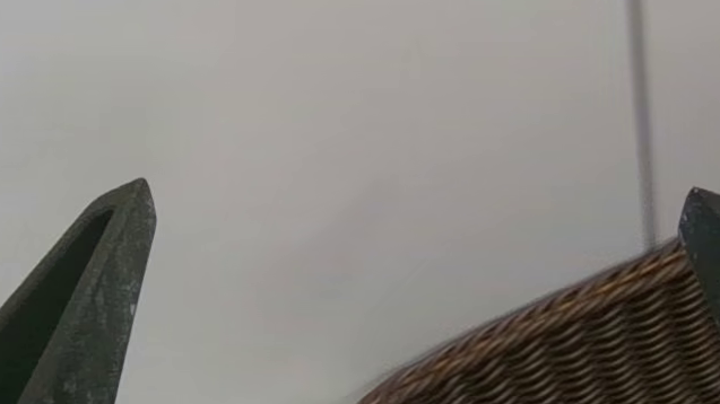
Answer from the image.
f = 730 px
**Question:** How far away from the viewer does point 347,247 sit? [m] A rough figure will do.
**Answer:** Roughly 0.28 m.

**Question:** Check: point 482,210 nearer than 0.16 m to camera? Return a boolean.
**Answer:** False

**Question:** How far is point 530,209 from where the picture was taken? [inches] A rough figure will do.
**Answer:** Roughly 12 in.

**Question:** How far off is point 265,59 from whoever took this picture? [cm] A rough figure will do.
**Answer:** Roughly 23 cm.

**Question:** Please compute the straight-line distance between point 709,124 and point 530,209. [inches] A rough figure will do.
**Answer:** Roughly 3 in.

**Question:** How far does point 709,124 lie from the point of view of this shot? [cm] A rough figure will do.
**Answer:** Roughly 29 cm.

